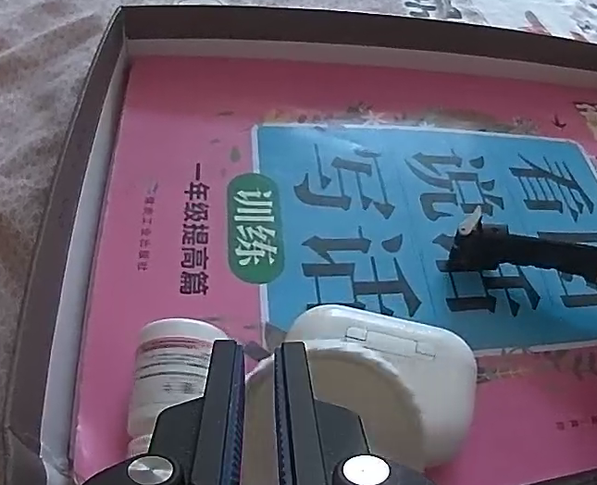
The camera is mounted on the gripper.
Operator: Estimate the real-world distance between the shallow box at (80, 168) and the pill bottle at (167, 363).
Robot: 87mm
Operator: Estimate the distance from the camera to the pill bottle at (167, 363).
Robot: 143mm
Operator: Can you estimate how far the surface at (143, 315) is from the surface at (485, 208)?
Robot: 143mm
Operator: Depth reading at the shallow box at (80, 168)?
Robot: 192mm
